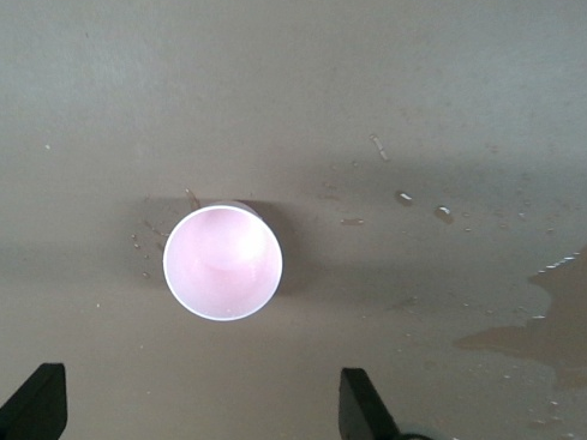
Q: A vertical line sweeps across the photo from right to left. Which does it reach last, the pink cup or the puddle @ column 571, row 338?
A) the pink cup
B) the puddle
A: A
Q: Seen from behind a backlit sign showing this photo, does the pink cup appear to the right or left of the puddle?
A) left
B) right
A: B
